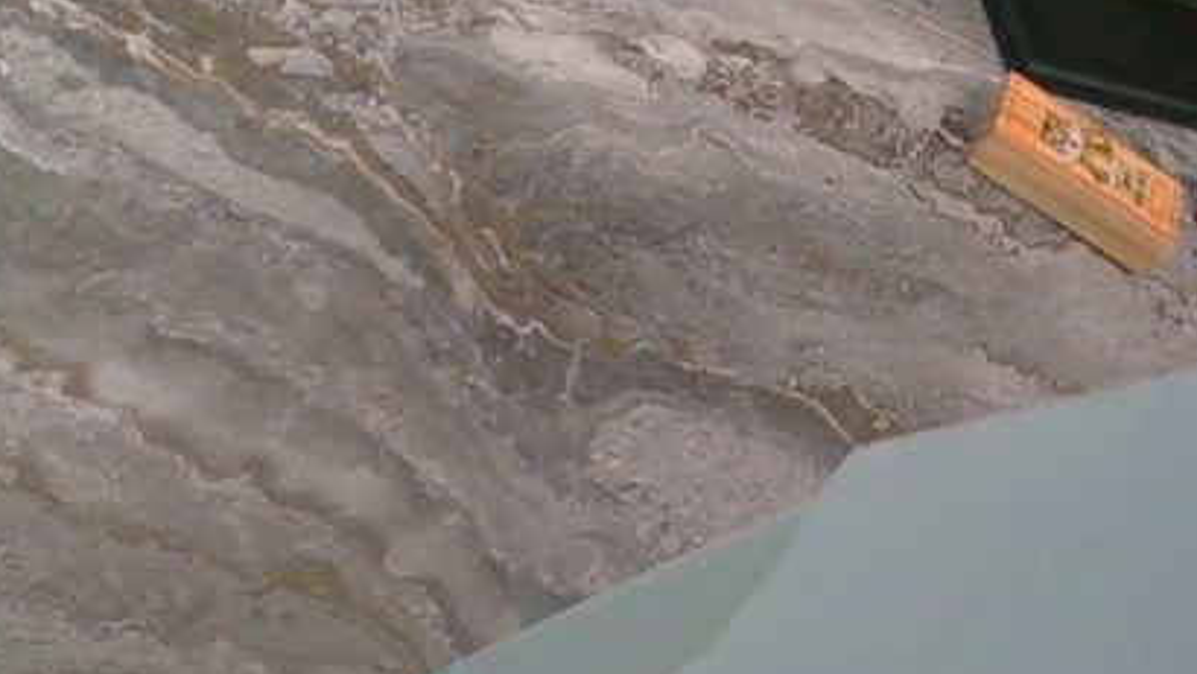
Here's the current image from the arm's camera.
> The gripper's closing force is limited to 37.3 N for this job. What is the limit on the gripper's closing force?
37.3 N
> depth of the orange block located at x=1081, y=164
About 12.1 in
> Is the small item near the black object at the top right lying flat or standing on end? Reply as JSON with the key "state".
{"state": "lying flat"}
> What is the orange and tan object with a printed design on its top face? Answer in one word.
Box
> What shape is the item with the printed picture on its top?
It is a long rectangular block.
